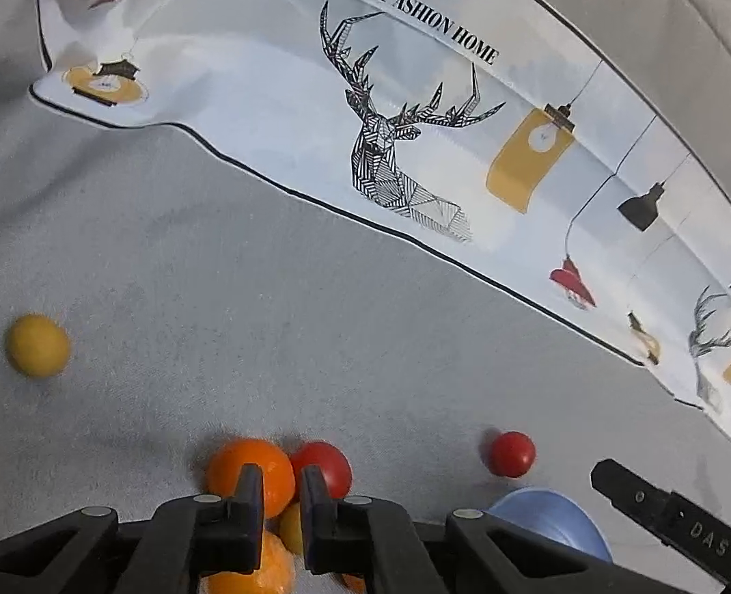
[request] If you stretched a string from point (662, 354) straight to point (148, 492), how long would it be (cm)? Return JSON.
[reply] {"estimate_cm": 63.3}
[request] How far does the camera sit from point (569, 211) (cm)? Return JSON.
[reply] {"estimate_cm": 55.6}
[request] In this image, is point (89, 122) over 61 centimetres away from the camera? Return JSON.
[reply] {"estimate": false}
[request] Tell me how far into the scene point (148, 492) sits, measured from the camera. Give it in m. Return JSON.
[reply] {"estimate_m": 0.199}
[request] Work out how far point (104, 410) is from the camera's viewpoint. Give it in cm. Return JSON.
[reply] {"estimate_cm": 20.6}
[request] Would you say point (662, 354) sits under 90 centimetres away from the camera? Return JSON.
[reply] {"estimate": true}
